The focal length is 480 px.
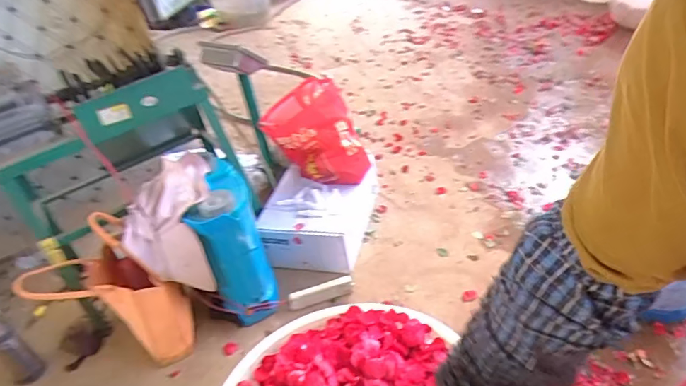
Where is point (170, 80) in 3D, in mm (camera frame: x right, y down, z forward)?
(-522, -340, 1454)

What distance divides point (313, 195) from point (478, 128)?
43.34 inches

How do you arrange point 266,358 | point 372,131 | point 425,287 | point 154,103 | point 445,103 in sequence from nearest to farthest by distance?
1. point 266,358
2. point 154,103
3. point 425,287
4. point 372,131
5. point 445,103

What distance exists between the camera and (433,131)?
8.132 feet

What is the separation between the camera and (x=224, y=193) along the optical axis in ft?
4.484

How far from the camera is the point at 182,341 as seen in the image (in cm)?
150.3

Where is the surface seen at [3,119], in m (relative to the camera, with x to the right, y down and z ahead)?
(-0.906, -0.195, 1.282)

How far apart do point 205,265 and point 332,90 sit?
0.768 meters

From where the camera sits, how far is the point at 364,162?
1826 millimetres

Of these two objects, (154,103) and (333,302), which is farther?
(333,302)

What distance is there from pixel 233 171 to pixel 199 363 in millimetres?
607

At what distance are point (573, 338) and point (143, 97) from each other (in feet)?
4.501

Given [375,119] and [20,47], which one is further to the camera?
[375,119]

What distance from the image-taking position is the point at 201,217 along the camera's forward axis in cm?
129.9

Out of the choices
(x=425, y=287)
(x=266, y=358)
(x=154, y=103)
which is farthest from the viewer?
(x=425, y=287)

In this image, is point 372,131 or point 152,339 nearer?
point 152,339

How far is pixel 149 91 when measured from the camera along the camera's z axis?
57.02 inches

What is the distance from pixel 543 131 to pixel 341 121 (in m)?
1.154

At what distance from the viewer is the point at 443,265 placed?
1.700 meters

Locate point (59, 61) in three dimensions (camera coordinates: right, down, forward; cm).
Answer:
(-106.1, -49.4, 179.9)

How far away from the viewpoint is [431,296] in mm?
1584

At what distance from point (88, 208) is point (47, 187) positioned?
26.6 cm

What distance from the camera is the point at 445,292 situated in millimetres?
1597
